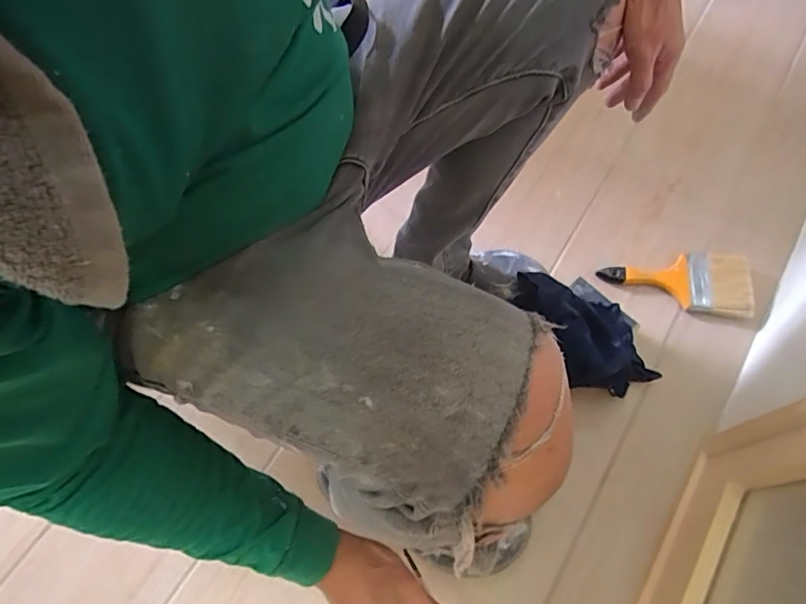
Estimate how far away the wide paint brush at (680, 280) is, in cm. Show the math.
Edge pixels: (597, 277), (751, 278)
Physical size across the view ≈ 24.6 cm
Size in the image = √((751 - 597)² + (278 - 277)²) = 154 px
Focal length ≈ 520 px
Distance = focal length × physical size / size in the image = 520 × 24.6 / 154 = 83.1 cm
